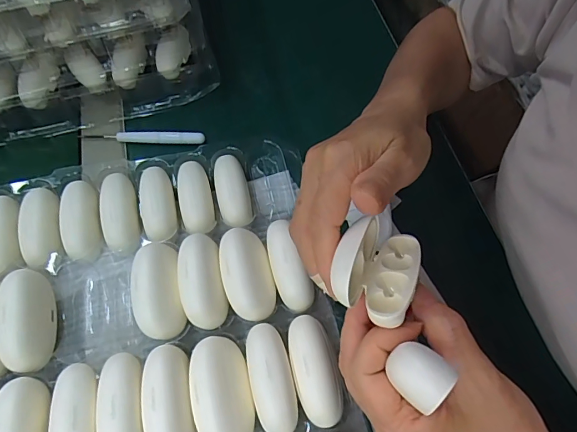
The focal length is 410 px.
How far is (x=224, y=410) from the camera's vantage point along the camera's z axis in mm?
249

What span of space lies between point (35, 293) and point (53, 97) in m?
0.185

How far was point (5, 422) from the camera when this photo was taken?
236 millimetres

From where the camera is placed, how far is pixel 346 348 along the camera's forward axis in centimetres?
22.8

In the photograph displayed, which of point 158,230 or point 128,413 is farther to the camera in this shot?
point 158,230

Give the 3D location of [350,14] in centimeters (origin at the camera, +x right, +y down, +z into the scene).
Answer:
(9.3, -30.6, 63.2)

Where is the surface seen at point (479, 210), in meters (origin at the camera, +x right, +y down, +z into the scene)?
(0.199, -0.005, 0.437)

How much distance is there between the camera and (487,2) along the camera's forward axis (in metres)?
0.339

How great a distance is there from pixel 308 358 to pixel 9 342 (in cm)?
19.3

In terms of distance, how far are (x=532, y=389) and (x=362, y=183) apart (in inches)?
11.92

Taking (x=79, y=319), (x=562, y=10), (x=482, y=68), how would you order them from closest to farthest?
1. (x=562, y=10)
2. (x=79, y=319)
3. (x=482, y=68)

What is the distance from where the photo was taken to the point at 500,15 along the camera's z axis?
0.331 metres

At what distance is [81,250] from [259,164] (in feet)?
0.535

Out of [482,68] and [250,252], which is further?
[482,68]

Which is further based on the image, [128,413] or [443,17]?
[443,17]

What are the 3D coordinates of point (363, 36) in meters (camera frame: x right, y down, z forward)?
(0.120, -0.287, 0.666)

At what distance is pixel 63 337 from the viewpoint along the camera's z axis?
0.993 ft

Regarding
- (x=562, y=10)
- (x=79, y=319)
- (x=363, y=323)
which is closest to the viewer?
(x=363, y=323)

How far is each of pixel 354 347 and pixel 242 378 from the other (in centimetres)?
8.3

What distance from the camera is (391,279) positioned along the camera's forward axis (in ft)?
0.732

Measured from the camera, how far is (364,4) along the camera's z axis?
626mm

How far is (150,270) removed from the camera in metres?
0.287

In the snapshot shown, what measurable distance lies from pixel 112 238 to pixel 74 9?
189 millimetres
